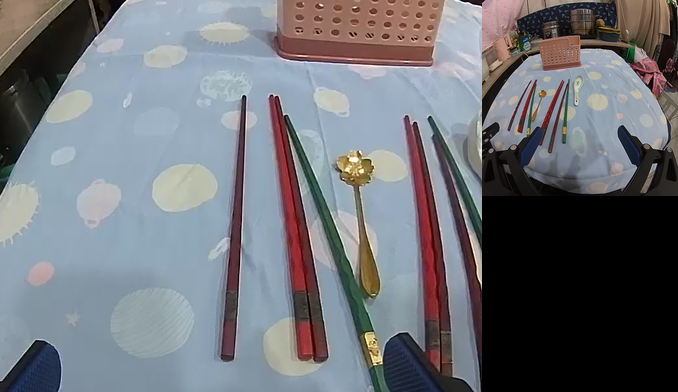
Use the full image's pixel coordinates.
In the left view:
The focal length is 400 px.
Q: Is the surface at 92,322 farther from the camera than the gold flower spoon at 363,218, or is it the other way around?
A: As for the surface at 92,322 and the gold flower spoon at 363,218, the farther away is the gold flower spoon at 363,218.
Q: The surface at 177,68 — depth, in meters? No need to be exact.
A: The camera is separated from the surface at 177,68 by 0.39 m.
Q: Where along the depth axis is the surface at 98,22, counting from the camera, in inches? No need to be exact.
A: The surface at 98,22 lies at roughly 31 in from the camera.
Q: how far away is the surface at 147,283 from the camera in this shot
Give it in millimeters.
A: Relative to the camera, the surface at 147,283 sits at a depth of 230 mm.
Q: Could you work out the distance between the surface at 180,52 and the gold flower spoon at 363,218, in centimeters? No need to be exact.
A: The 3D distance between the surface at 180,52 and the gold flower spoon at 363,218 comes to 28 cm.
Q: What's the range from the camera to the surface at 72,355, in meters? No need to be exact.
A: The surface at 72,355 is at a depth of 0.20 m.
